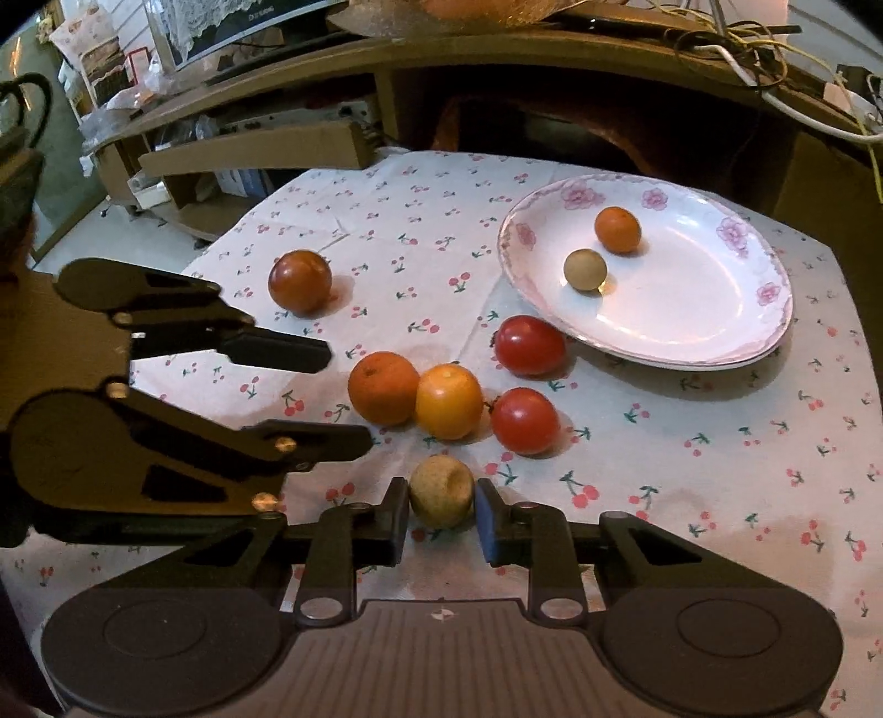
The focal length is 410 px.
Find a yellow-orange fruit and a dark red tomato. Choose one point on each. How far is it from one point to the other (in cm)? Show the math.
Yellow-orange fruit: at (448, 400), depth ≈ 17.4 cm
Dark red tomato: at (299, 280), depth ≈ 23.8 cm
Gap across the image ≈ 11.7 cm
Depth gap = 23.8 − 17.4 = 6.4 cm
Distance = √(gap across the image² + depth gap²) = √(11.7² + 6.4²) = 13.3 cm
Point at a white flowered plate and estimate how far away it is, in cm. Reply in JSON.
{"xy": [718, 309], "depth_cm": 20.1}
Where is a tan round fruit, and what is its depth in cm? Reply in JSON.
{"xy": [585, 269], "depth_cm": 20.8}
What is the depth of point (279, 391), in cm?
22.4
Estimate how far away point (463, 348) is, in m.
0.22
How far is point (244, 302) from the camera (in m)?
0.28
